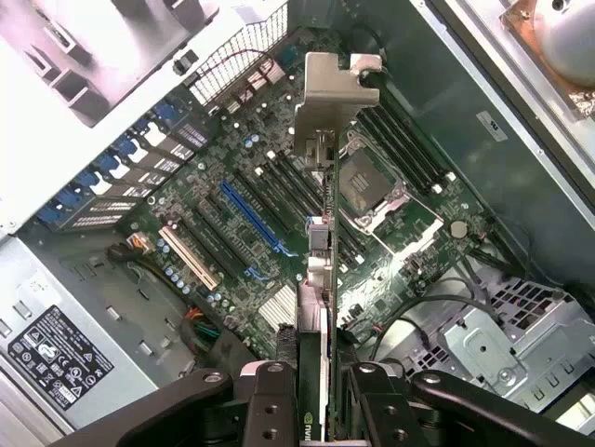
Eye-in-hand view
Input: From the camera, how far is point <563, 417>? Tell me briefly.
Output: The camera sees point <563, 417> at a depth of 12.7 inches.
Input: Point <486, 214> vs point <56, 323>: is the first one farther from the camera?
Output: yep
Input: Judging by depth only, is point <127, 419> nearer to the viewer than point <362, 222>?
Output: yep
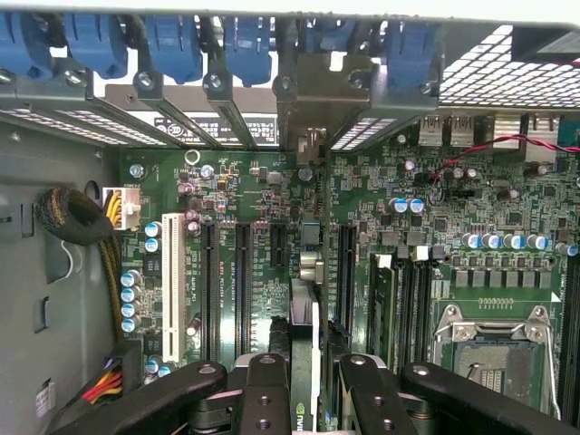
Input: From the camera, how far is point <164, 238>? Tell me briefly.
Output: The camera sees point <164, 238> at a depth of 7.9 inches.
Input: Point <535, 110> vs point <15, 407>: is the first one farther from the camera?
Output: yep
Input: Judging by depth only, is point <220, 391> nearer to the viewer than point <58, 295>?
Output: yep
